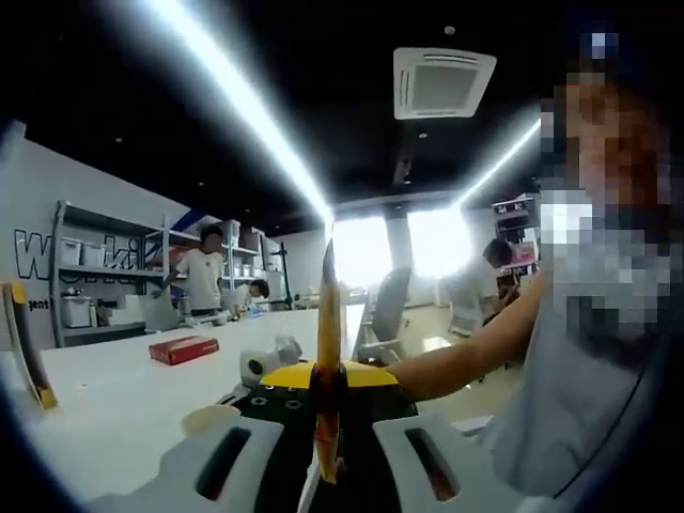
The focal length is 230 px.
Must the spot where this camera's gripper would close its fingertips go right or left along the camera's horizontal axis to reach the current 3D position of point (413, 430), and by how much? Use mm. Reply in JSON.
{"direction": "right", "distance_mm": 26}

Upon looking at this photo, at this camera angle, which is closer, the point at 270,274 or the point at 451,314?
the point at 451,314

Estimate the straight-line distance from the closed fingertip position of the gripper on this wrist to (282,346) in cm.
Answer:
18.1

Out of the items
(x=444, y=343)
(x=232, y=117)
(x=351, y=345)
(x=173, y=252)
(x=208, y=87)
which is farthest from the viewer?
(x=173, y=252)

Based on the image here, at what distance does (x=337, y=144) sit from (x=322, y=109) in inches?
29.12

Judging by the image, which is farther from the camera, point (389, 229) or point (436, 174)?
point (389, 229)

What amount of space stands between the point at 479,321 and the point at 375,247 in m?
3.868

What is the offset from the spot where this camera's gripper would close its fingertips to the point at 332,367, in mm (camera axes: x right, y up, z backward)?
(1, -1, 25)

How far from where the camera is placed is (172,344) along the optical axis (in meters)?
0.613

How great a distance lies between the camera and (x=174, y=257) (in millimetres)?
2936

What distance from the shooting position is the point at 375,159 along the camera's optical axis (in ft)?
10.627

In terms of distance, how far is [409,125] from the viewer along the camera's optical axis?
93.72 inches

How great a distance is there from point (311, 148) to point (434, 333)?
124.36 inches

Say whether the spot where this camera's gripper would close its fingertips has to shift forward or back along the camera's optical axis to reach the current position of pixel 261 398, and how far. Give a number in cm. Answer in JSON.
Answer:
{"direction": "back", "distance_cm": 5.1}

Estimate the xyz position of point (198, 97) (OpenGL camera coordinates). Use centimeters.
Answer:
(-132.7, 154.9, -144.6)

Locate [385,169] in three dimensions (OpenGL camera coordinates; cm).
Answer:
(82.1, 151.2, -354.9)

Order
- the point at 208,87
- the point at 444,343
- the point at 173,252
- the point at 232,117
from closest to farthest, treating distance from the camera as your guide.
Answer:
the point at 208,87, the point at 232,117, the point at 444,343, the point at 173,252

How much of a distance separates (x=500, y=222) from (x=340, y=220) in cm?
383.1

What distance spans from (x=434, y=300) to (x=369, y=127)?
401.1 centimetres

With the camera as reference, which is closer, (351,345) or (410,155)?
(351,345)

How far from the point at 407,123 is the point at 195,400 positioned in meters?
3.047

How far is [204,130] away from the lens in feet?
6.407

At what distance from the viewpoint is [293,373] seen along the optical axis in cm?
9.4

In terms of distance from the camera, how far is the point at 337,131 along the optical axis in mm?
2483

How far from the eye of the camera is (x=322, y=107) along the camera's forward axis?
2.012 metres

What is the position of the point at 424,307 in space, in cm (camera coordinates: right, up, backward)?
(211.9, -115.2, -507.0)

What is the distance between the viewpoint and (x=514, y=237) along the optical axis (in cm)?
219.8
